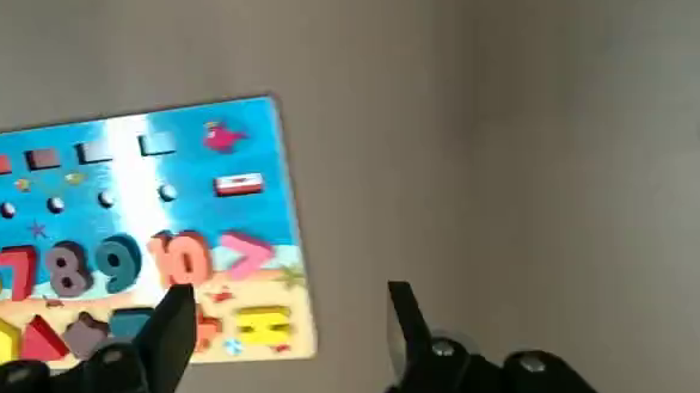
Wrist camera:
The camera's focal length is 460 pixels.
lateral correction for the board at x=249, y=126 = Left.
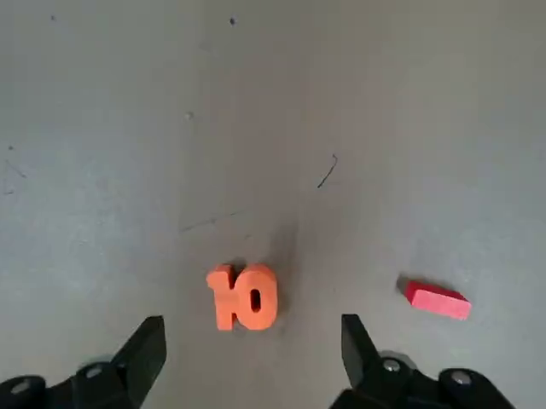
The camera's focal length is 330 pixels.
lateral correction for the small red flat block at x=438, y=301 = Right.
